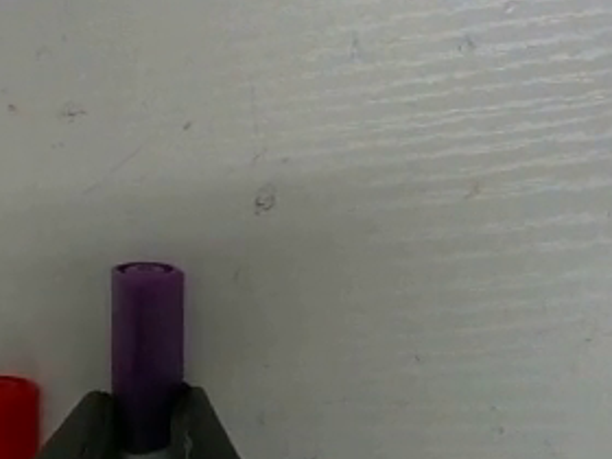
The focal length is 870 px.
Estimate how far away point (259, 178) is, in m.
0.137
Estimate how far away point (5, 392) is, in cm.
15.2
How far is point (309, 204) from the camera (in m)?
0.137
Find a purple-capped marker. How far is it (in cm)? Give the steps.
Pixel: (145, 324)
Opposite edges: (148, 263), (148, 451)
Size in pixels = 451 − 263 = 188 px
True size ≈ 3.2 cm
Distance from the camera = focal length × true size / size in pixels = 870 × 3.2 / 188 = 14.8 cm
